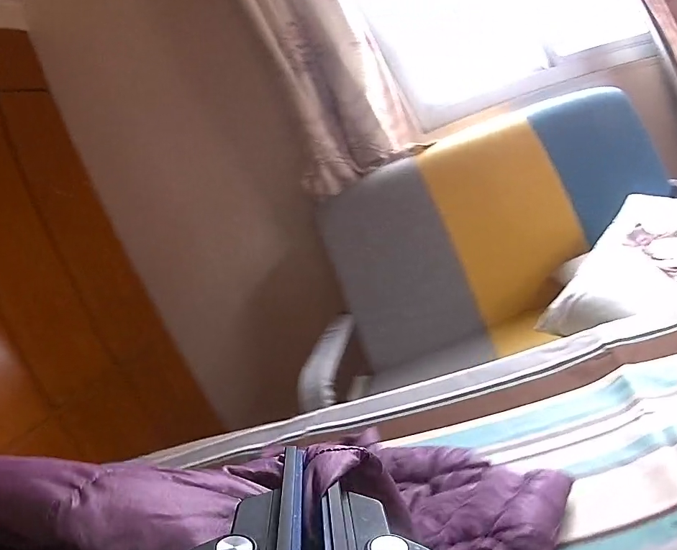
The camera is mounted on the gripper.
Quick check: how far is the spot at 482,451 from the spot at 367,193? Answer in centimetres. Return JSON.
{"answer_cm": 99.7}

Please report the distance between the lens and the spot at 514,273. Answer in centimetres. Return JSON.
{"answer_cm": 116.4}

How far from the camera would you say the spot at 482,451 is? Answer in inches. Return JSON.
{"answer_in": 16.2}

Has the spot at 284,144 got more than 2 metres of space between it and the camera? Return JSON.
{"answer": false}

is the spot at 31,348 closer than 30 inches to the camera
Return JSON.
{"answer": false}

